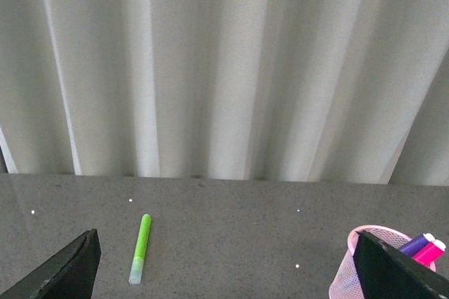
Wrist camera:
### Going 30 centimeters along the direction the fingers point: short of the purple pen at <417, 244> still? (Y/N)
N

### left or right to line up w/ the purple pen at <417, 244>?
Right.

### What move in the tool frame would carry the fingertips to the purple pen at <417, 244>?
Right: 22.8 centimeters, down: 16.0 centimeters and forward: 17.4 centimeters.

